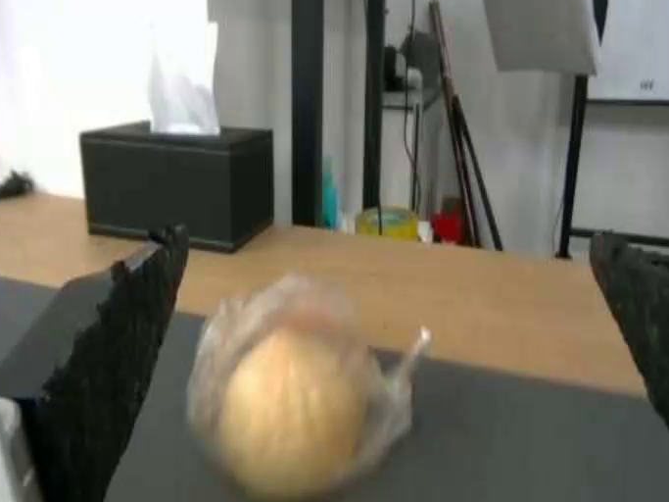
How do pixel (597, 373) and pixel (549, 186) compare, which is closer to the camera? pixel (597, 373)
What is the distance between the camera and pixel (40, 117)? 73.7 centimetres
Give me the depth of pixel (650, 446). 28.9 centimetres
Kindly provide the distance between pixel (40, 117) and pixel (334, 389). 69.6 centimetres
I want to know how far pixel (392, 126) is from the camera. 162.1 centimetres
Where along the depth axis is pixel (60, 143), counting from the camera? 73.6 centimetres
